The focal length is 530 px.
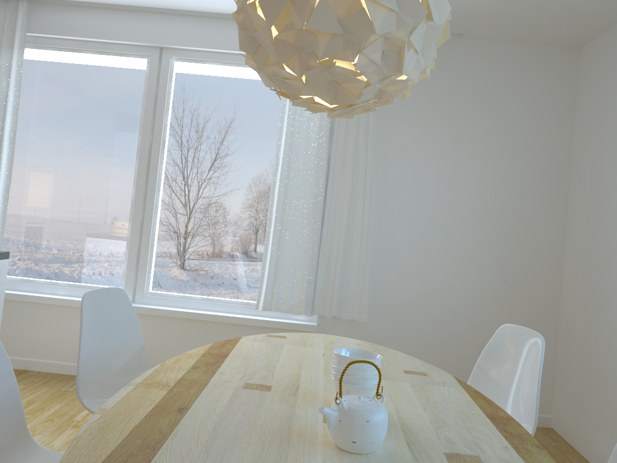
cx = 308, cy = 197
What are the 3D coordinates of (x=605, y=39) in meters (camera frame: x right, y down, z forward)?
(1.95, -1.04, 3.50)

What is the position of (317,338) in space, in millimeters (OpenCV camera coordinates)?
(41, 660, 2502)

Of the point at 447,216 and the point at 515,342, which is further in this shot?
the point at 447,216

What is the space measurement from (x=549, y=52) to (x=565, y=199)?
1.07 metres

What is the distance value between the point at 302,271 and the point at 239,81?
4.93ft

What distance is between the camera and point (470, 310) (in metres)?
3.79

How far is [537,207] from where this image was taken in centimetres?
381

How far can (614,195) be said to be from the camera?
3200 mm

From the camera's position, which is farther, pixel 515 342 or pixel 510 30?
pixel 510 30

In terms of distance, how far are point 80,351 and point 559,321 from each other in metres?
3.16

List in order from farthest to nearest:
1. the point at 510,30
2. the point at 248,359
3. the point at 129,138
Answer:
the point at 129,138 > the point at 510,30 > the point at 248,359

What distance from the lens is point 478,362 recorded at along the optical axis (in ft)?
8.09

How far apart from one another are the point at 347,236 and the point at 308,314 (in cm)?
60

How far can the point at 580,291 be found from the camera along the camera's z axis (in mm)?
3506

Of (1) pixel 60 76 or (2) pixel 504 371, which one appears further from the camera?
(1) pixel 60 76

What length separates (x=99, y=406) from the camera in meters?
2.08

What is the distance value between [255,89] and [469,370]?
2.56m

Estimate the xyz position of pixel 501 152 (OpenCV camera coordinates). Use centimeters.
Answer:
(139, -33, 384)

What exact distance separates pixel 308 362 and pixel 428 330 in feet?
6.40

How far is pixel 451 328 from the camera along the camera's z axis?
149 inches

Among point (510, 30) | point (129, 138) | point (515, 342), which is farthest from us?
point (129, 138)

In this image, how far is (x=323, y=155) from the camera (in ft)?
12.4

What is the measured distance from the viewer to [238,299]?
394 centimetres
